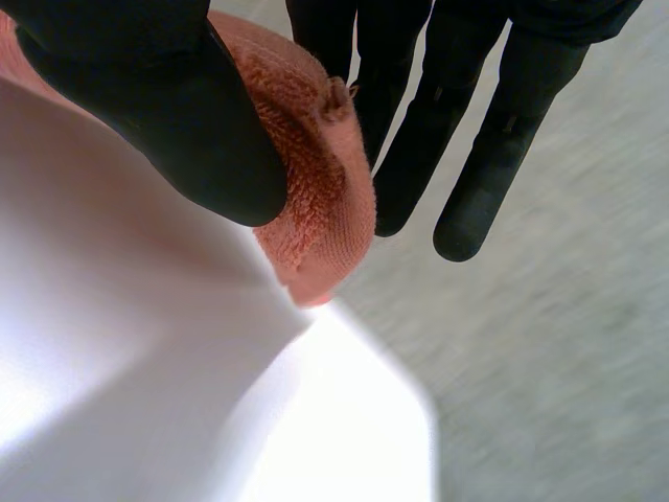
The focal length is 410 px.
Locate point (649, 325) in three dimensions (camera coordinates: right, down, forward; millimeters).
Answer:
(394, 97, 504)

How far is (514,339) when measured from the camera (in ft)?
1.794

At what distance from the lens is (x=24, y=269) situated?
0.863 feet

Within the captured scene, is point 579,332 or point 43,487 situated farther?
point 579,332

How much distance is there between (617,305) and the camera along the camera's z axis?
0.508m

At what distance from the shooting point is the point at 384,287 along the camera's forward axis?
57.4 cm

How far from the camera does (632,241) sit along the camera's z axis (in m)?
0.488

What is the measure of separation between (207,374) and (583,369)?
0.483 metres

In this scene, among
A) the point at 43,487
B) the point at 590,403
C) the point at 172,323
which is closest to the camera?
the point at 43,487

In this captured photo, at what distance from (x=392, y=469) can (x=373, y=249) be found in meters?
0.270

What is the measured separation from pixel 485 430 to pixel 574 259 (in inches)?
10.64

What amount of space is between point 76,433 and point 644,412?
24.97 inches

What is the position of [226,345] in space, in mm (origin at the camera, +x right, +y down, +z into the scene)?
(-90, 84, 353)

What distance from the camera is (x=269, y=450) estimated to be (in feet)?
0.997

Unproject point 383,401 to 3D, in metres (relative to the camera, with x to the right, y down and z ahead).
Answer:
(0.061, 0.180, 0.483)

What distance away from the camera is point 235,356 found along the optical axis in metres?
0.351

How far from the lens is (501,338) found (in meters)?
0.551

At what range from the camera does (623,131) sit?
0.466 meters

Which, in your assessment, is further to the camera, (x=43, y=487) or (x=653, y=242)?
(x=653, y=242)

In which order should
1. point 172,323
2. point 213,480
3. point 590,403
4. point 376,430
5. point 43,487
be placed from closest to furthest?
point 43,487 → point 213,480 → point 172,323 → point 376,430 → point 590,403

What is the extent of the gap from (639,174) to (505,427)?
371 millimetres

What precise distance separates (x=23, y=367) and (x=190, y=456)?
10.8 centimetres

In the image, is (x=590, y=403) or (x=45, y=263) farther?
(x=590, y=403)
